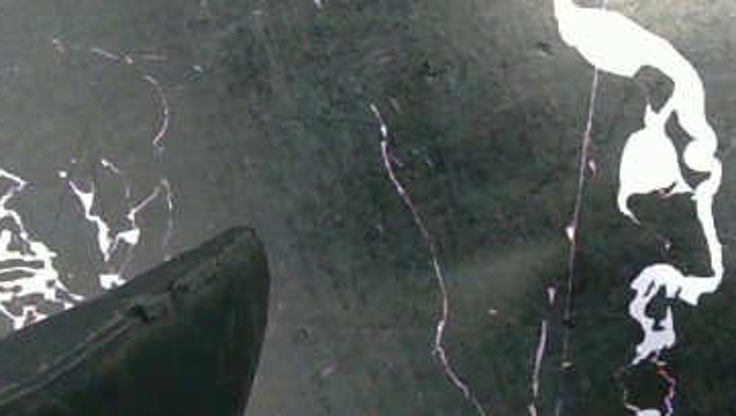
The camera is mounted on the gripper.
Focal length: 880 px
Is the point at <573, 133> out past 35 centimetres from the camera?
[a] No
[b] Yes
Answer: a
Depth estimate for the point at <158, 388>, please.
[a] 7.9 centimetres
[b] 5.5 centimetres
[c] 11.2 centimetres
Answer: c
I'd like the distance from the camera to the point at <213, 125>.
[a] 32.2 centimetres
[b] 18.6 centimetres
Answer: b
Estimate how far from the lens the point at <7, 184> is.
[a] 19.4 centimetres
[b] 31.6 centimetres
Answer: a
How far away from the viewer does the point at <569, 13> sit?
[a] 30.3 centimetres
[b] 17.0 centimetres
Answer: b
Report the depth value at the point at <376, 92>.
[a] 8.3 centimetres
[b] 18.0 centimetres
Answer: b
